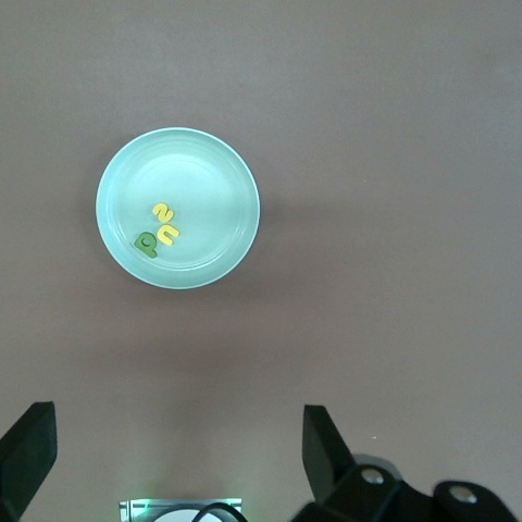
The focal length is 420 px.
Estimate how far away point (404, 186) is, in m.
0.532
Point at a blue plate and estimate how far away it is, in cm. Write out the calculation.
Location: (178, 198)
Endpoints: (120, 150), (235, 265)
Apparent span = √((235 − 120)² + (265 − 150)²) = 163 px
Actual span ≈ 19.7 cm
Distance = focal length × actual span / apparent span = 420 × 19.7 / 163 = 50.8 cm
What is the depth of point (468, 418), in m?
0.622
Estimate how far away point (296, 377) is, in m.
0.597
